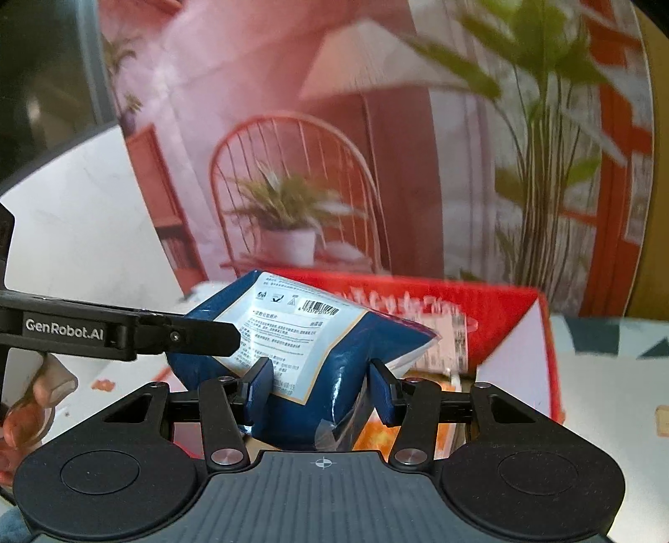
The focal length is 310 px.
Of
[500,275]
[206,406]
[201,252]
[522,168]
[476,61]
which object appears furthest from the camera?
[201,252]

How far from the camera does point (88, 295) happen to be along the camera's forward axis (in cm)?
100.9

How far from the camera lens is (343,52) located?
15.95 inches

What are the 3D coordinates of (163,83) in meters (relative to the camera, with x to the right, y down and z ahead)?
(-0.396, -0.520, 0.577)

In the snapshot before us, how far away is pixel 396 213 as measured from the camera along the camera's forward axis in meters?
0.55

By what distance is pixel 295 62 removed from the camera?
17.58 inches

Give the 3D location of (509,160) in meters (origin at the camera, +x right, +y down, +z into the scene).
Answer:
(0.295, -0.206, 0.395)

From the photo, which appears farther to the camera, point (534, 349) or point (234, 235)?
point (234, 235)

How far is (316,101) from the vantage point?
481 mm

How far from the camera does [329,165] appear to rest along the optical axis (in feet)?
1.80

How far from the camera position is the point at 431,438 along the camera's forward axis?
0.06 m

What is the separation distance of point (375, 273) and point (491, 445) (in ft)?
1.96

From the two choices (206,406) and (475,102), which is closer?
(206,406)

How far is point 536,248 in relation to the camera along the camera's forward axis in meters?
0.45

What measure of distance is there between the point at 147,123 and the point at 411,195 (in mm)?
719

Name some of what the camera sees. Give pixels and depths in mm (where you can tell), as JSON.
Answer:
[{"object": "open red cardboard box", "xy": [514, 318], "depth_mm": 257}, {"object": "soft blue plastic pouch", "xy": [301, 347]}]

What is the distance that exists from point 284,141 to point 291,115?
0.06 m

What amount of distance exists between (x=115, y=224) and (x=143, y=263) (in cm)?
19.8
